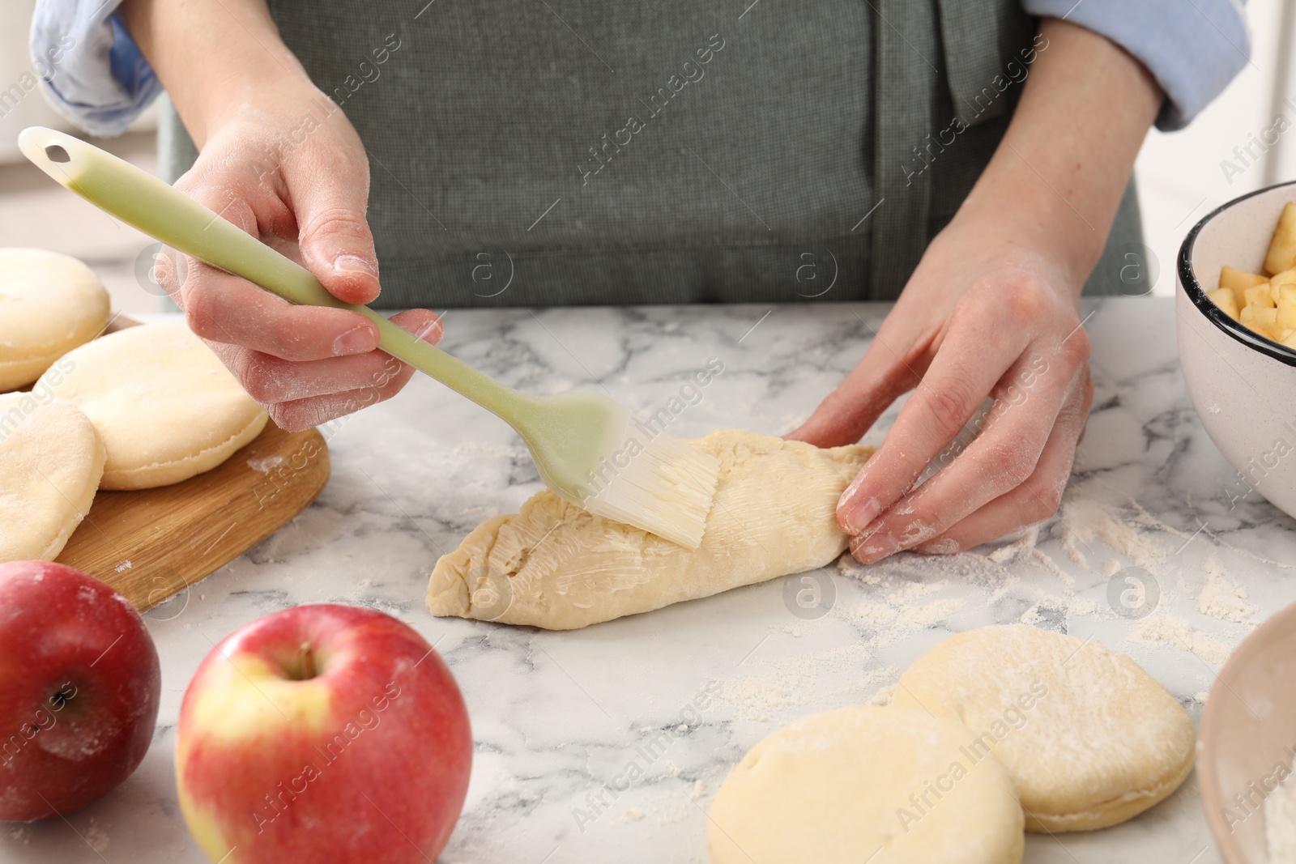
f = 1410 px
At what distance from the camera does the green brush handle appear? Answer: Its depth is about 0.347 metres.
Between the two, the pastry brush and the green brush handle, which is the larger? Answer: Going with the pastry brush.
Which is nearer to the camera, would you say: the uncooked dough roll at pixel (645, 565) or the round dough piece at pixel (1058, 721)? Answer: I'd say the round dough piece.
